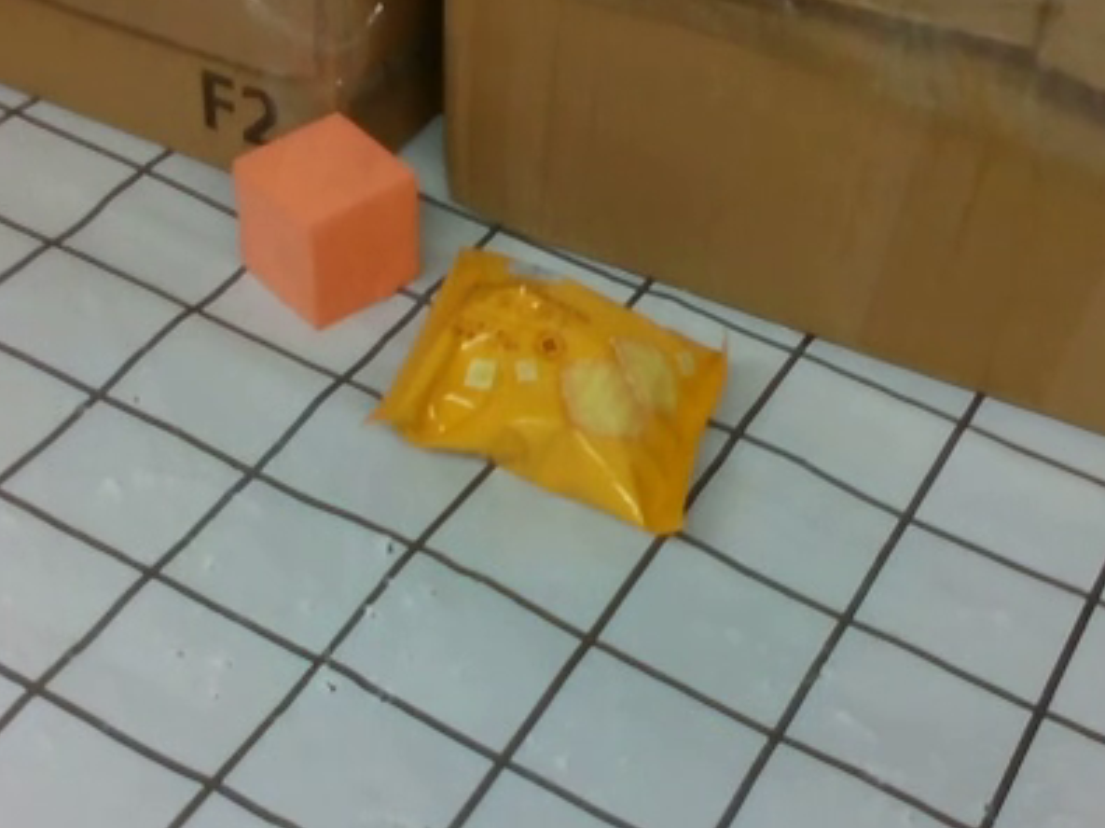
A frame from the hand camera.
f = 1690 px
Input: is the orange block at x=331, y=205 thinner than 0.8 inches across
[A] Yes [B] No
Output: [B]
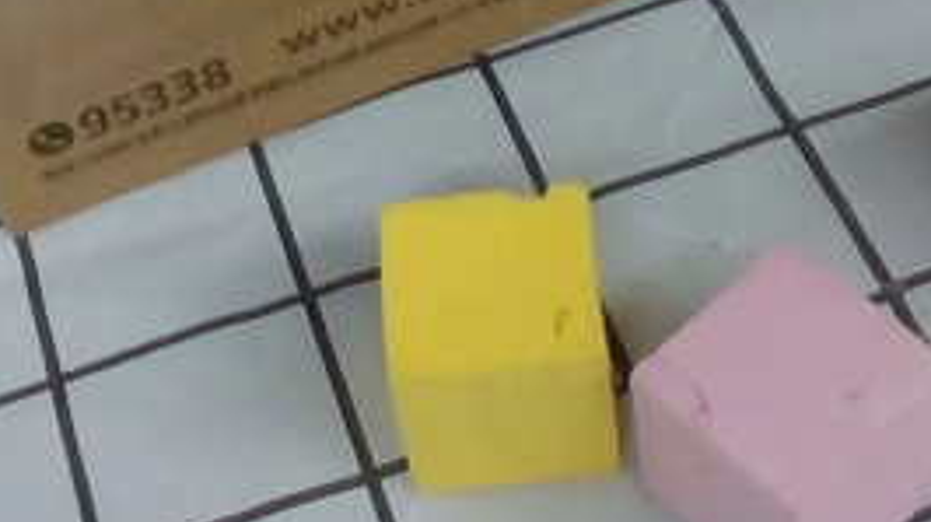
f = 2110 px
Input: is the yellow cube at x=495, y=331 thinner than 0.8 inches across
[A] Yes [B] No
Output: [B]
